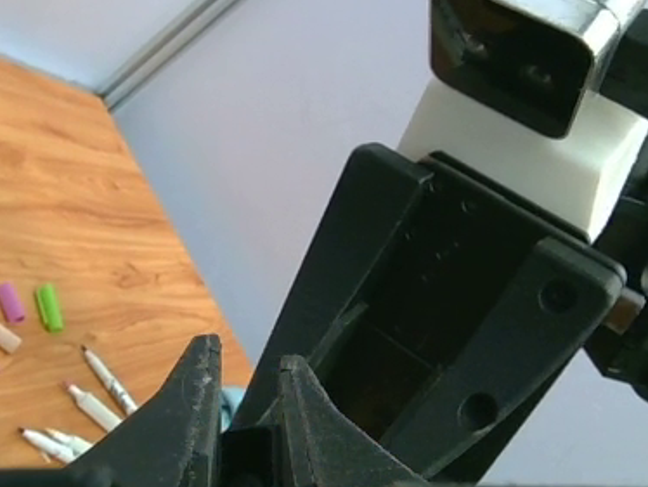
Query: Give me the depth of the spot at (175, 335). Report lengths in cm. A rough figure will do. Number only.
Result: 68
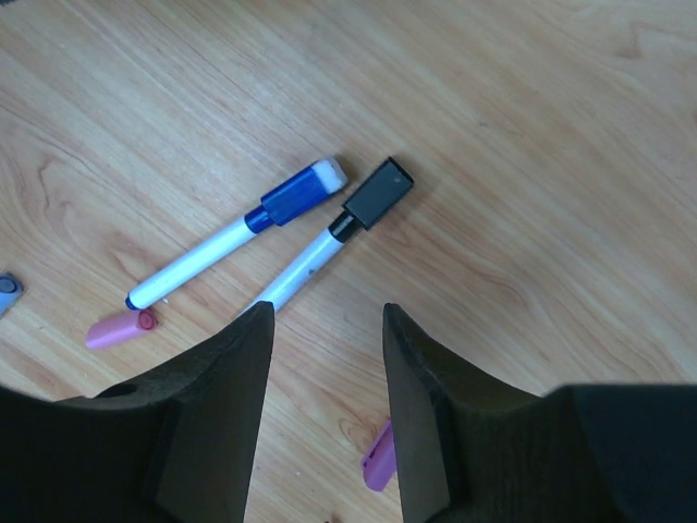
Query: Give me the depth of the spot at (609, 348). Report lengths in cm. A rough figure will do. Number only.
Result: 16
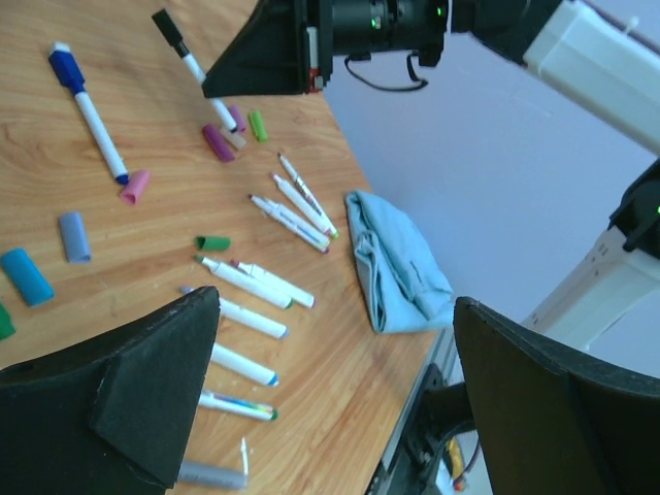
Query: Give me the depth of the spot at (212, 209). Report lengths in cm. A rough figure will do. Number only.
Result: 37
